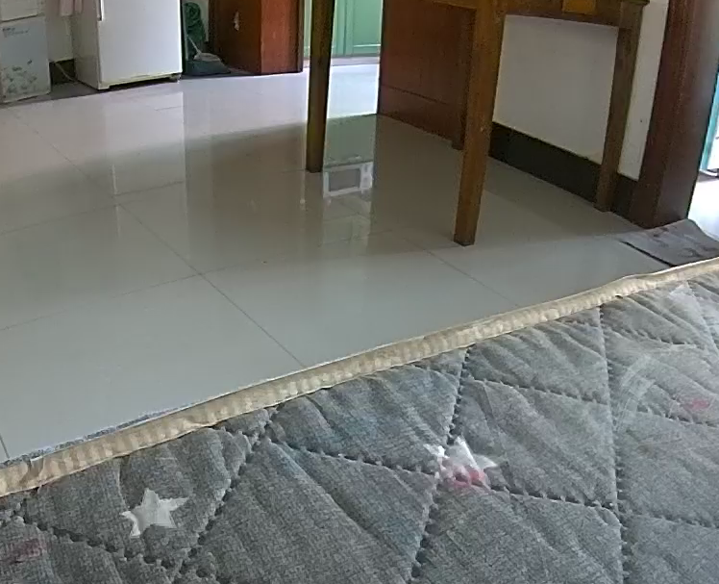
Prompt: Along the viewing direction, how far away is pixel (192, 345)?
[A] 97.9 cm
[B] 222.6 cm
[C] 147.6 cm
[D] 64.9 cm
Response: C

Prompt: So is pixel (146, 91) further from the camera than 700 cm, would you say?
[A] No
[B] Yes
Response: A

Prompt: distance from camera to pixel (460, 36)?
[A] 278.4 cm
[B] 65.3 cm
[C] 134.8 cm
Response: A

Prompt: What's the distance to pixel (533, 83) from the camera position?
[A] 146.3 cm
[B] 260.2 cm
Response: B

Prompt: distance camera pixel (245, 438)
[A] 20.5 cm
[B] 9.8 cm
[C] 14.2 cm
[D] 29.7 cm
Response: A

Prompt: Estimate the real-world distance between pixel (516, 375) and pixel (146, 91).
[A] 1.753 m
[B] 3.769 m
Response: B

